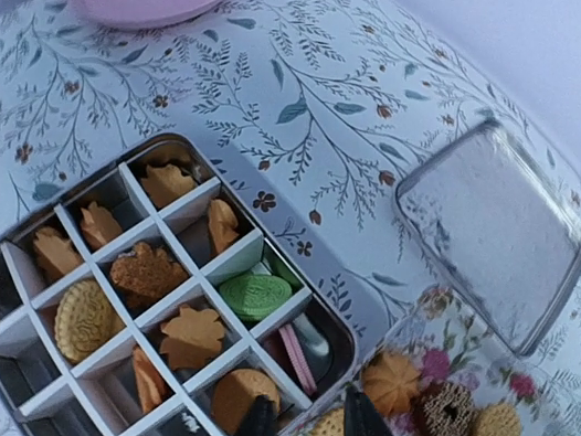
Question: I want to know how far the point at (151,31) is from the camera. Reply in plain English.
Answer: 0.331m from the camera.

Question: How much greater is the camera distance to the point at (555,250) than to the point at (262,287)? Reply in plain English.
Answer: Something like 0.088m.

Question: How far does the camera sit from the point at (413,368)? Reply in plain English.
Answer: 0.237m, roughly.

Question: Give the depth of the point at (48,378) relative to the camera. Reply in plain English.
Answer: About 0.195m from the camera.

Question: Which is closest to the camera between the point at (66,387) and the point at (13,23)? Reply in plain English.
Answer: The point at (66,387), by the look of it.

